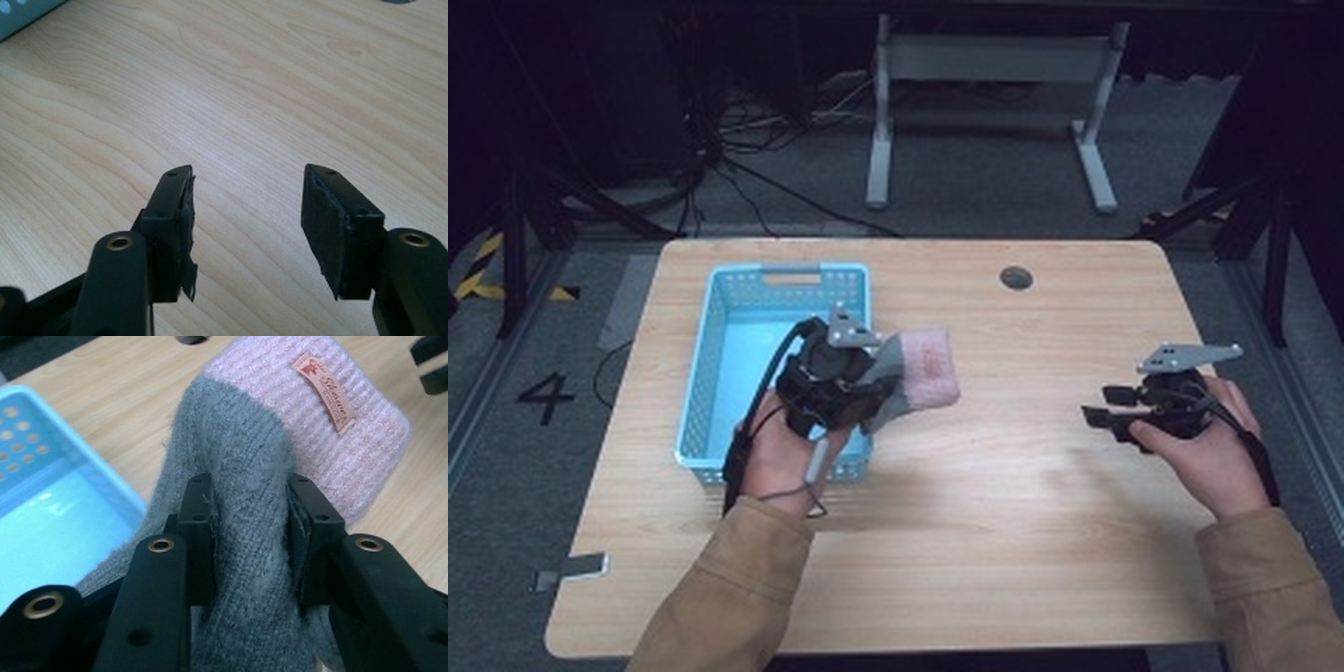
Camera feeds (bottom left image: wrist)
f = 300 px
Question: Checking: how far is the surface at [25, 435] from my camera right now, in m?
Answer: 0.264

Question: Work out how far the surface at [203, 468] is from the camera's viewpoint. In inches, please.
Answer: 4.4

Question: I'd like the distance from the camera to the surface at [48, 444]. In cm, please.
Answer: 28.4

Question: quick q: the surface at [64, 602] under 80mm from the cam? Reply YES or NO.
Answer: YES

